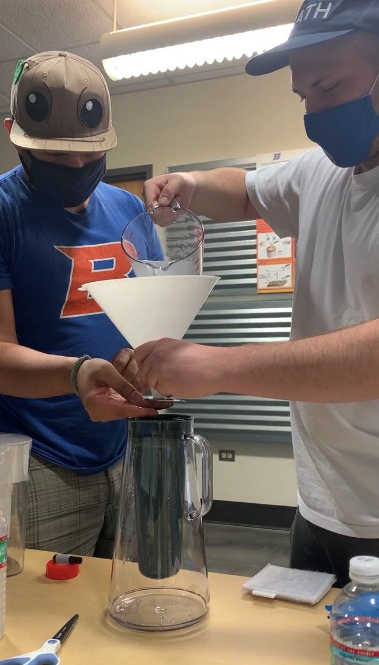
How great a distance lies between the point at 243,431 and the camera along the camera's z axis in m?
3.40

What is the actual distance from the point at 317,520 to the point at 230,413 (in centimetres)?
240

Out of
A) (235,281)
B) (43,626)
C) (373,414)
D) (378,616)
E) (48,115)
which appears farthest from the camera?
(235,281)

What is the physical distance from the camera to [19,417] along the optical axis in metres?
1.26

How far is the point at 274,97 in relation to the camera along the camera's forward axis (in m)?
3.38

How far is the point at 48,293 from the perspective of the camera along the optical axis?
125 cm

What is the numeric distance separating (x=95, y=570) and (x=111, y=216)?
2.65 ft

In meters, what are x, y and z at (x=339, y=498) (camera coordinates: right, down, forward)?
(0.27, 0.30, 1.02)

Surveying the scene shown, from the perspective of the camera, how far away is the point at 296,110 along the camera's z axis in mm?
3343

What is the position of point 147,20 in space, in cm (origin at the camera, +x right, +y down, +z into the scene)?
(-22, -164, 297)

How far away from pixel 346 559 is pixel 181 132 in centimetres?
311

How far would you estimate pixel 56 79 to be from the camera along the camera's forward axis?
1175mm

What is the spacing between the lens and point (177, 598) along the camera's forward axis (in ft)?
2.81

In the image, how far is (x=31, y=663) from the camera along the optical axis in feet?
2.15

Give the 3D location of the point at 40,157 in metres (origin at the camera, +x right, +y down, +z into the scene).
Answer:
(-0.32, -0.38, 1.23)

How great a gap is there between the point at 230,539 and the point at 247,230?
182 cm

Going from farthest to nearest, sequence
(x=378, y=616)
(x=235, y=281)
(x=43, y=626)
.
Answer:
1. (x=235, y=281)
2. (x=43, y=626)
3. (x=378, y=616)

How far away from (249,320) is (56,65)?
7.80ft

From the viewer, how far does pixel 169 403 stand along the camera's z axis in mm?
901

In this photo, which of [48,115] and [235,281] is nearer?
[48,115]

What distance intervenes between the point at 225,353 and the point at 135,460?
209 mm

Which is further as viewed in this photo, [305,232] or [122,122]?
[122,122]

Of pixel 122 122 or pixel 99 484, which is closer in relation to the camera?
pixel 99 484
